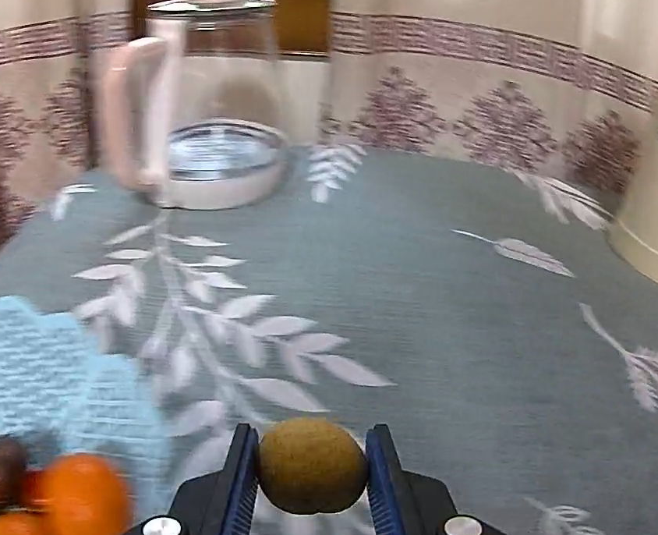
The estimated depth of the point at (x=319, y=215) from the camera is 43.0 cm.
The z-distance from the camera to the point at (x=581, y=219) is 50.1 cm.
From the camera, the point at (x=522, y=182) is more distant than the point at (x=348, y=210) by 10.5 cm.
